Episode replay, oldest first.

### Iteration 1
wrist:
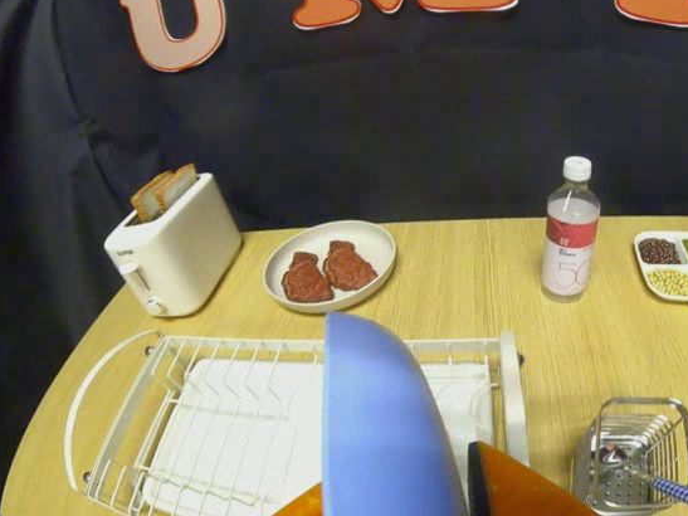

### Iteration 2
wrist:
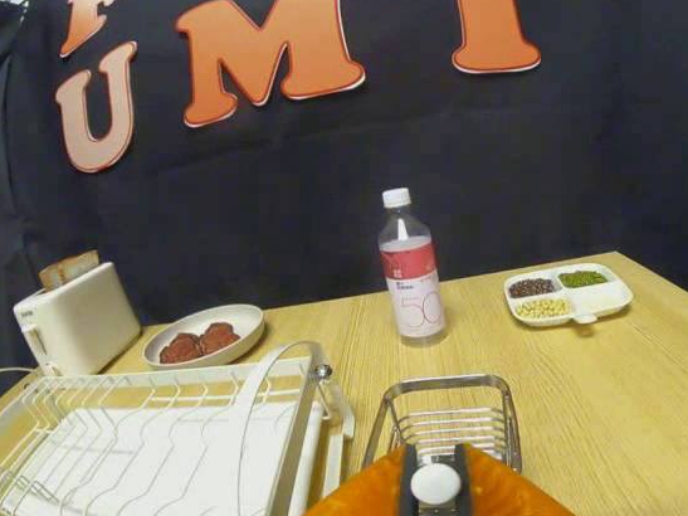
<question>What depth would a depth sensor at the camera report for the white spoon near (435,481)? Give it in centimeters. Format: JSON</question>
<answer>{"value_cm": 10.2}</answer>
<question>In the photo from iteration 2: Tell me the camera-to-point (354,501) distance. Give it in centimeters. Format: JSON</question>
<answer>{"value_cm": 9.9}</answer>
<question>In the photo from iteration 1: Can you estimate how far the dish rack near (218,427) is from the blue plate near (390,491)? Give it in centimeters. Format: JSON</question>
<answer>{"value_cm": 39.6}</answer>
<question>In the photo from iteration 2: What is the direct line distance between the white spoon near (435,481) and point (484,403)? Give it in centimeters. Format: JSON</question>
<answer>{"value_cm": 23.8}</answer>
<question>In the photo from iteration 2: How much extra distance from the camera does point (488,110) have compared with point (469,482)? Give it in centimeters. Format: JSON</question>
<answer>{"value_cm": 49.2}</answer>
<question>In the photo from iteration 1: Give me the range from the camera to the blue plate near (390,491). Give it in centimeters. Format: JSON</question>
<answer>{"value_cm": 7.0}</answer>
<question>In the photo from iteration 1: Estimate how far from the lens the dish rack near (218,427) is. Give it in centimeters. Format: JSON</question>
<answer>{"value_cm": 40.3}</answer>
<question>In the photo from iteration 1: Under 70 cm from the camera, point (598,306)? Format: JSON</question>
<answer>{"value": true}</answer>
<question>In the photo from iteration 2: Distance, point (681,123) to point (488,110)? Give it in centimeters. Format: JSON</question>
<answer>{"value_cm": 35.8}</answer>
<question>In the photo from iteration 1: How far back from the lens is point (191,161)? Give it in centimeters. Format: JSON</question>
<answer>{"value_cm": 84.5}</answer>
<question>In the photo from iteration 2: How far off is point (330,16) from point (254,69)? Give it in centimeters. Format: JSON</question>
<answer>{"value_cm": 16.5}</answer>
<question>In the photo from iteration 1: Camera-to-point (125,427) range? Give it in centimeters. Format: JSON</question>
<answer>{"value_cm": 34.7}</answer>
